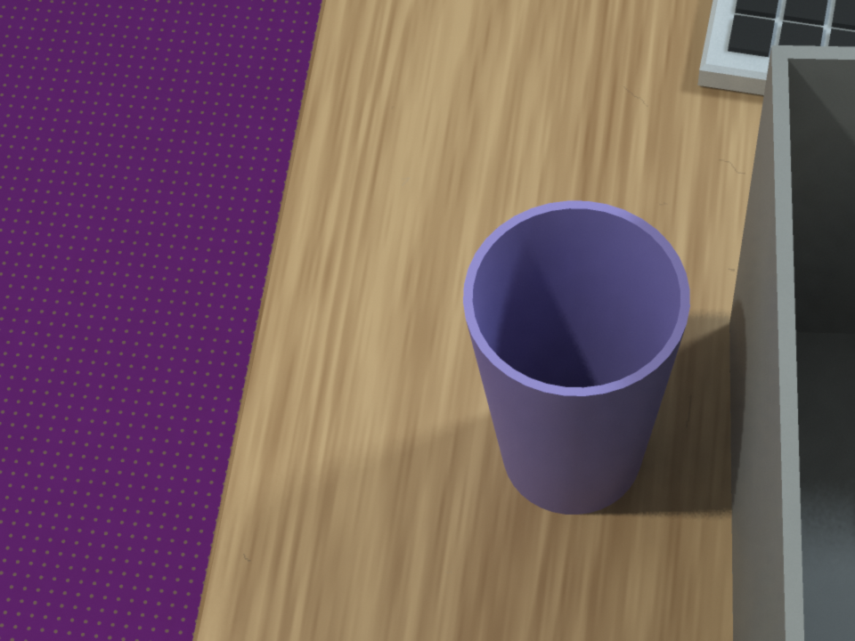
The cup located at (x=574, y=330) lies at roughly 76.1 cm from the camera.
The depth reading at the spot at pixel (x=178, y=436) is 164.5 cm.
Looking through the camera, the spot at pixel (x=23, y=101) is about 180.7 cm away.
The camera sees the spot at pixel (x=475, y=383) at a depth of 80.1 cm.
